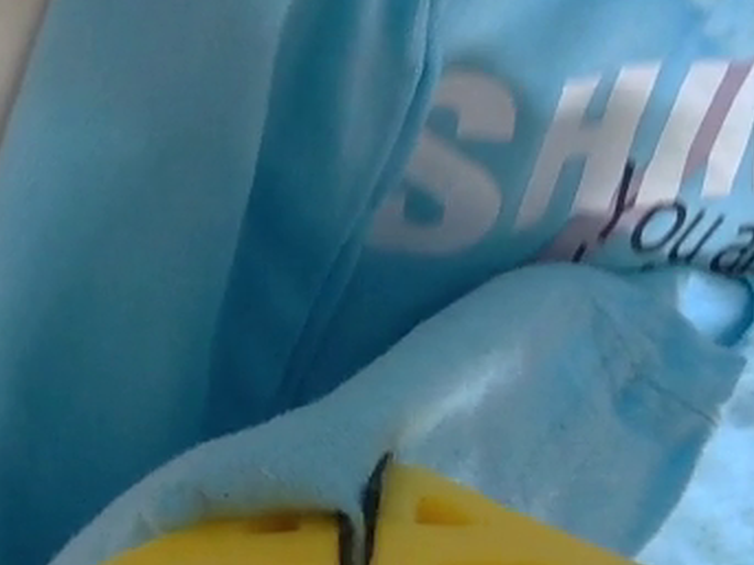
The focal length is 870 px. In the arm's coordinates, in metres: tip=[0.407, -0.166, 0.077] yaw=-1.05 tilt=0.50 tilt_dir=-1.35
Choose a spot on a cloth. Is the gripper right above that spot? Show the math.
Cloth: at (561, 392)
Where the gripper would land: (208, 272)
Offset right in the picture ≈ 0.059 m
Offset up in the picture ≈ -0.040 m
Picture right, in the arm's axes = (cos(yaw), sin(yaw)) = (cos(-1.05), sin(-1.05)) = (0.498, -0.867)
Picture up, in the arm's axes = (-sin(yaw), cos(yaw)) = (0.867, 0.498)
Move = offset right × picture right + offset up × picture up = 0.059 × (0.498, -0.867) + (-0.040) × (0.867, 0.498) = (-0.005, -0.071) m
New position = tip + move = (0.407, -0.166) + (-0.005, -0.071) = (0.402, -0.237) m
Length of the move = √((-0.005)² + (-0.071)²) = 0.071 m
Lined up (within 0.02 m)? 0.071 ≥ 0.02, so no
